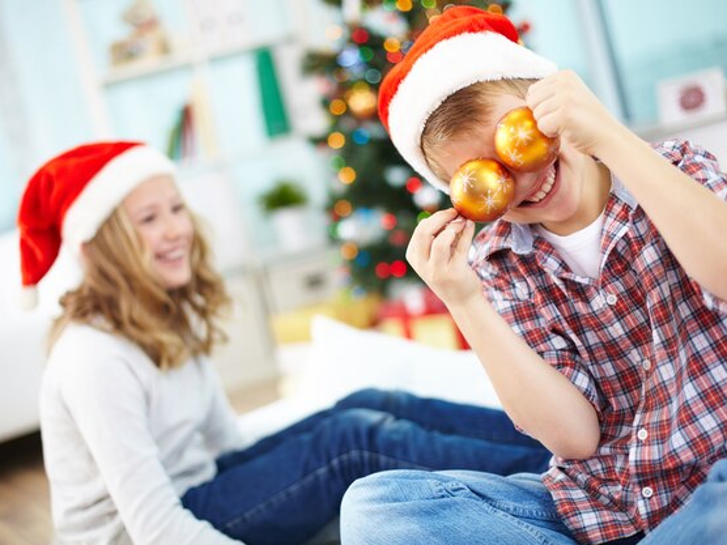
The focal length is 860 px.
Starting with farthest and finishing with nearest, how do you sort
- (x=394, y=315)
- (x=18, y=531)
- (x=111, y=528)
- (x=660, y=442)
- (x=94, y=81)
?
(x=94, y=81), (x=394, y=315), (x=18, y=531), (x=111, y=528), (x=660, y=442)

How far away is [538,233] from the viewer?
122 cm

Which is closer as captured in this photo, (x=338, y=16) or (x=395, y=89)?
(x=395, y=89)

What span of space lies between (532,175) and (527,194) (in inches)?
1.1

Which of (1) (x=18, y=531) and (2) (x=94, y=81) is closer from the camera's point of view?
(1) (x=18, y=531)

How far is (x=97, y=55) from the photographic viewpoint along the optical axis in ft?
14.4

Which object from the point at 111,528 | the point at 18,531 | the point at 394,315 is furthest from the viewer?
the point at 394,315

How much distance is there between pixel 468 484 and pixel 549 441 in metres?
0.13

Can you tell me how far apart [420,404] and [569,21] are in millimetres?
2454

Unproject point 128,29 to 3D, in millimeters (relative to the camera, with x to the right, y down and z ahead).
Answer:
(-1184, -1227, 4309)

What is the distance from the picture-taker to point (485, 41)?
117cm

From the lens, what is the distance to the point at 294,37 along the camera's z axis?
4.22 metres

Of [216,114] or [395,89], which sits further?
[216,114]

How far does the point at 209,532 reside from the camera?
1.50 meters

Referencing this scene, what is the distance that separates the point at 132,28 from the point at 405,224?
1.91 m

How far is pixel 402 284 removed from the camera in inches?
140

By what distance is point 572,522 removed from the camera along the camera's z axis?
1.16 meters

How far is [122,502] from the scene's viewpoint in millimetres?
1492

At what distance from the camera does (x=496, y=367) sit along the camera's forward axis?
1130mm

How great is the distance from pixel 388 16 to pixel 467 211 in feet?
7.35

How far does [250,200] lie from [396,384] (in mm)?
2529

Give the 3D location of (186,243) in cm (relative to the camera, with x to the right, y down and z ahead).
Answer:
(-38, -6, 183)

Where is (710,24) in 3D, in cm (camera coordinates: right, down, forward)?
(122, -87, 302)
